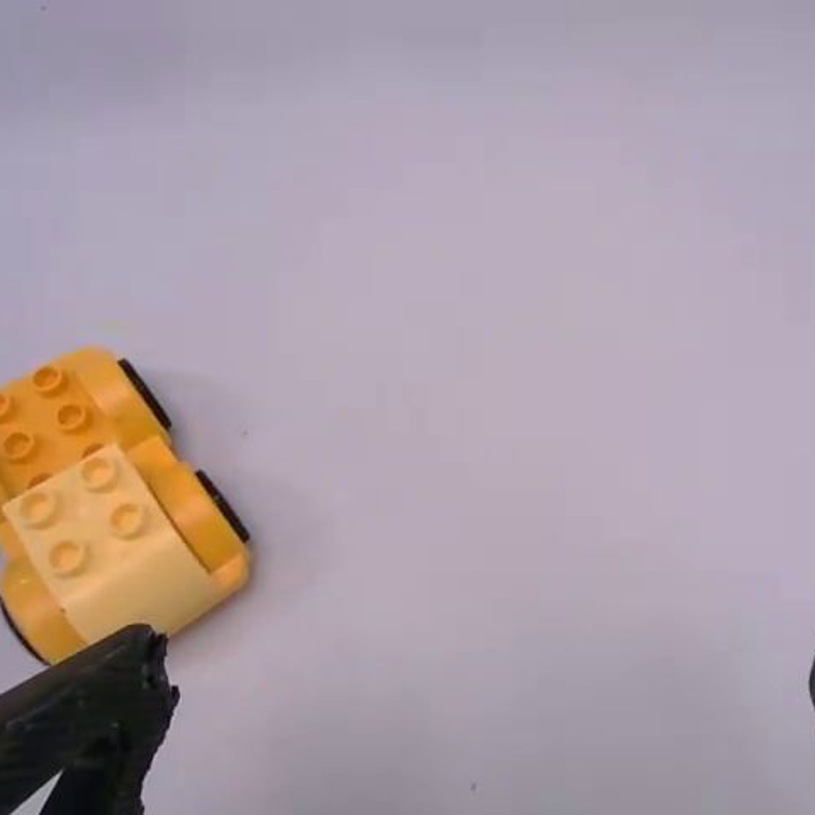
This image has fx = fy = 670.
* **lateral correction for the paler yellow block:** 0.096 m left
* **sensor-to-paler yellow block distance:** 0.172 m
